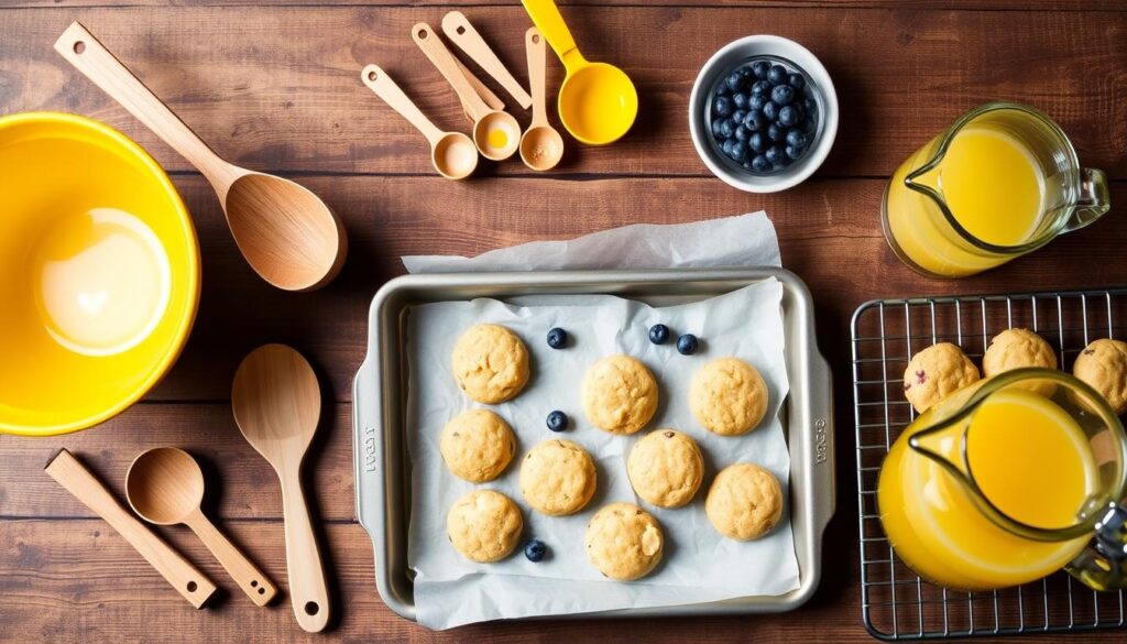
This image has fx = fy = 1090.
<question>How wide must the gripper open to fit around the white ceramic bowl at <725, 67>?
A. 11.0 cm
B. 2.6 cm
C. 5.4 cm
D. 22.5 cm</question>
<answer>A</answer>
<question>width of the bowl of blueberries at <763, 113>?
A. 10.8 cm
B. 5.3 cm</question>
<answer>A</answer>
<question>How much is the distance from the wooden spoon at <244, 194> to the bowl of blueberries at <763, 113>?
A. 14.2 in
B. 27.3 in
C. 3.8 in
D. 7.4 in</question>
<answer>A</answer>
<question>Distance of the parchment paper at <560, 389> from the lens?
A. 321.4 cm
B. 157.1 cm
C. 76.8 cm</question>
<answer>C</answer>
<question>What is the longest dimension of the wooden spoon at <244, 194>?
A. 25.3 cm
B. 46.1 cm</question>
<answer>A</answer>
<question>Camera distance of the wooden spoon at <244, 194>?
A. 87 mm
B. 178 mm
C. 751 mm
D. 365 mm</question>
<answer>C</answer>
